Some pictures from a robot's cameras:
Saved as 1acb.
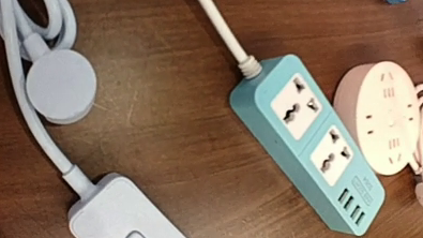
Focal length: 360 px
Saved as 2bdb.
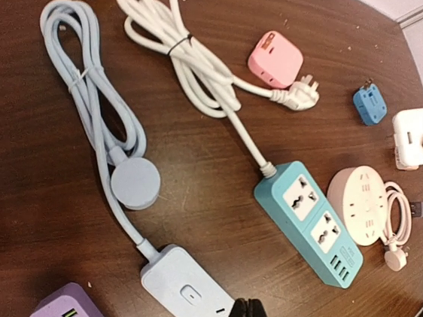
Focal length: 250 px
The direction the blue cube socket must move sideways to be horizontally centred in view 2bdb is left.
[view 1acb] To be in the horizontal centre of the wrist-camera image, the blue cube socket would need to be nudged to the left.
